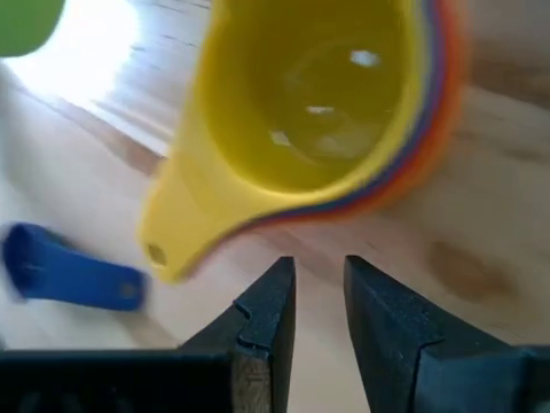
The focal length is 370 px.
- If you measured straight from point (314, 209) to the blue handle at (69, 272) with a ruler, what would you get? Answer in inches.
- 8.0in
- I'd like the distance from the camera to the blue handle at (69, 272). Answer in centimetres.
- 24.2cm
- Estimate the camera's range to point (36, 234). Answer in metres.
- 0.254m
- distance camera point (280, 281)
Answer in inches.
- 3.3in
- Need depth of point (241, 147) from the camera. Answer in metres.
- 0.122m
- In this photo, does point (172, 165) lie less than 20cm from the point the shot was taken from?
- yes
